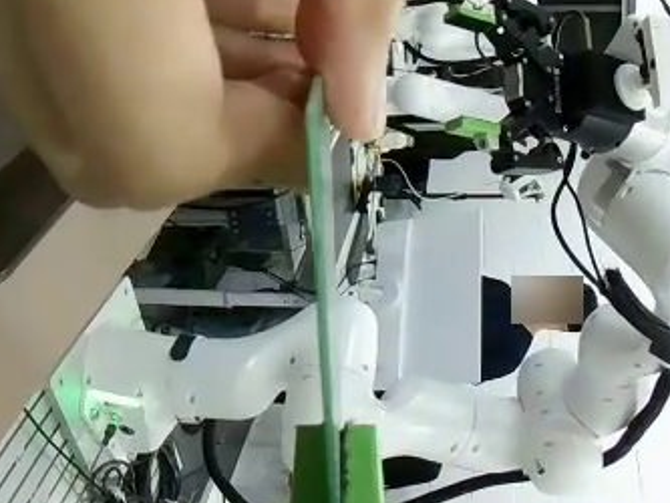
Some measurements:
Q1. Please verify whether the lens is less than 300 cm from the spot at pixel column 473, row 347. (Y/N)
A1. Y

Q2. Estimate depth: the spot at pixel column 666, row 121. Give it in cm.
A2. 59.6

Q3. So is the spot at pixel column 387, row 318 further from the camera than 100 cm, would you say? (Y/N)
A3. Y

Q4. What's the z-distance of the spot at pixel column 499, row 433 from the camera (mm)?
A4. 946

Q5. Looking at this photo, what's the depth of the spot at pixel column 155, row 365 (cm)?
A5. 94.6

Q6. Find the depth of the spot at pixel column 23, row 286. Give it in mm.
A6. 635

